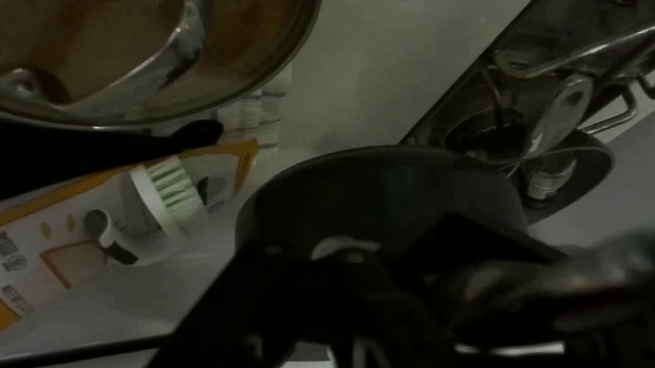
nearer the camera, the spot at pixel (x=518, y=68) or the spot at pixel (x=362, y=6) ... spot at pixel (x=362, y=6)
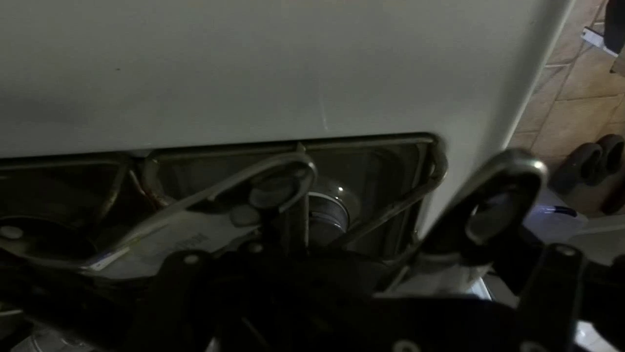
nearer the camera, the spot at pixel (x=490, y=76) or the spot at pixel (x=568, y=188) ... spot at pixel (x=490, y=76)
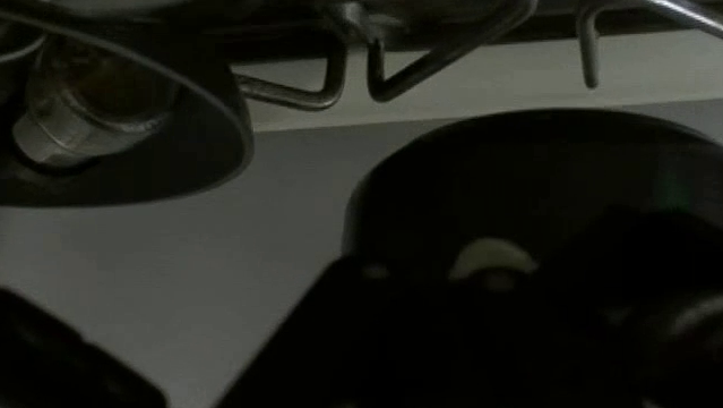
nearer the camera, the spot at pixel (x=399, y=116) or the spot at pixel (x=182, y=86) ... spot at pixel (x=182, y=86)
